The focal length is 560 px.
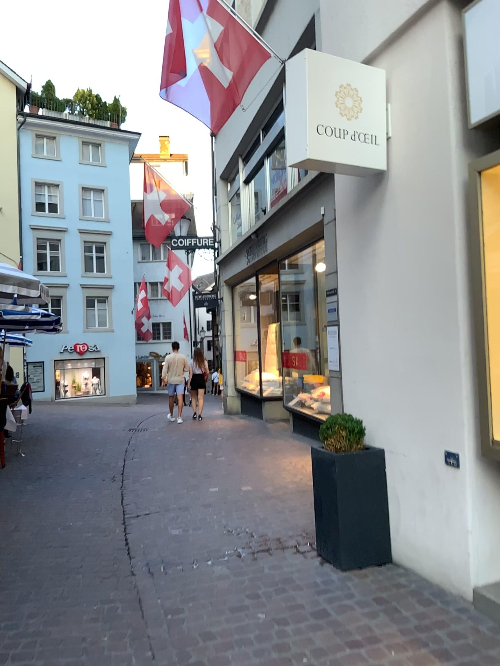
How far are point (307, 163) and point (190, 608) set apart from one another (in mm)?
2530

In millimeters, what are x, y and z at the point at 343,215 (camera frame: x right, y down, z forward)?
(658, -762, 3865)

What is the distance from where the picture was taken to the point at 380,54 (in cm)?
345

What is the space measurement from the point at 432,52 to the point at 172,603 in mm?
3303

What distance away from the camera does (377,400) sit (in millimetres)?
3570

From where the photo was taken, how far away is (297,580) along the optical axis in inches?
130

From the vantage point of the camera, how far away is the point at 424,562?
3164 millimetres

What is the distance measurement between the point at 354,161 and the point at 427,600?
2447 millimetres

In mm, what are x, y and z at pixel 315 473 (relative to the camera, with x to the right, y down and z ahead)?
(416, 930, 3504)

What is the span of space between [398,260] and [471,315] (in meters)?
0.66

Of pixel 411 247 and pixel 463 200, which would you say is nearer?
pixel 463 200

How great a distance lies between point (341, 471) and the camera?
3.40 meters

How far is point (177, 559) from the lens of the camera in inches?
149

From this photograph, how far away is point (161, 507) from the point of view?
478 centimetres

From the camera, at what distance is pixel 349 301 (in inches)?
152

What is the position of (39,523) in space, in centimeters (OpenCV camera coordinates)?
(-167, 157, 444)

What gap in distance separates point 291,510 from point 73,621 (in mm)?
2069

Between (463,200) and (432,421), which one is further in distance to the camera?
(432,421)

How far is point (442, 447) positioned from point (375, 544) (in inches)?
34.9

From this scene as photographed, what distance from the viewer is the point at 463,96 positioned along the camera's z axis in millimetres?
2844
